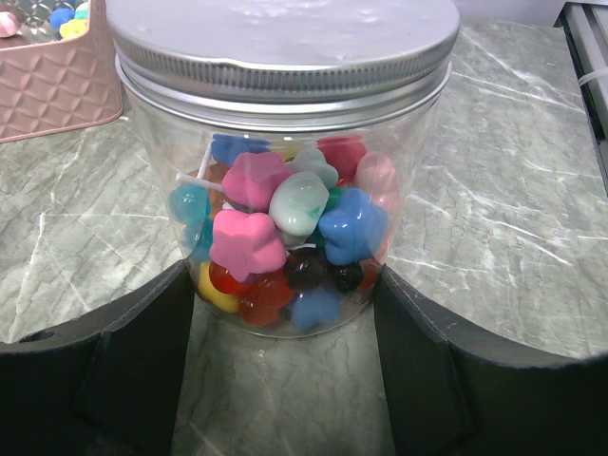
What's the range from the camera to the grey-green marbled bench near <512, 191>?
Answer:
192 millimeters.
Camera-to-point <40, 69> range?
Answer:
196 millimeters.
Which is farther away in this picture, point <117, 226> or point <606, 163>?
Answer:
Point <606, 163>.
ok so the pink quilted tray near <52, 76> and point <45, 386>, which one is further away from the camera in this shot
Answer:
The pink quilted tray near <52, 76>.
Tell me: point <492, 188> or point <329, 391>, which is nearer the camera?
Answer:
Point <329, 391>.
